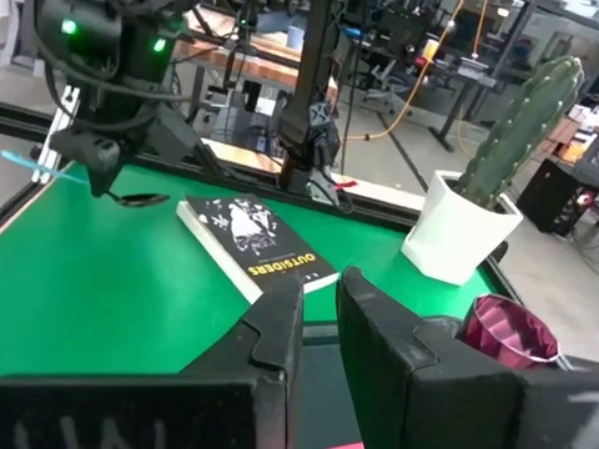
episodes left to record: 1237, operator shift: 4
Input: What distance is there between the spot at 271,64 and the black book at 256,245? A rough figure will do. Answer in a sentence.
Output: From the spot at 271,64 to the black book at 256,245 it is 120 cm.
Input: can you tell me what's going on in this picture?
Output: a robot gripper is over a green surface with a book, a potted cactus and a shiny pink item on it, with another robot arm at the left and a cluttered workspace behind.
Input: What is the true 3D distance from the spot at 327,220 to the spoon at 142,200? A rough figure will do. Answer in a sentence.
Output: The distance from the spot at 327,220 to the spoon at 142,200 is 30 cm.
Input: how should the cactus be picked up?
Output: by its pot, keeping it upright
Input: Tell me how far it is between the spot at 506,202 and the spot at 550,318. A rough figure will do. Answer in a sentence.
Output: The distance separating the spot at 506,202 and the spot at 550,318 is roughly 197 cm.
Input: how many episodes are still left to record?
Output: there are 1237 episodes left to record.
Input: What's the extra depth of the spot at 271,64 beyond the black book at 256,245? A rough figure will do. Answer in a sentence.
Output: Taking the black book at 256,245 as the reference, the spot at 271,64 is farther away by 101 cm.
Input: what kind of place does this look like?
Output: a robotics lab or workshop
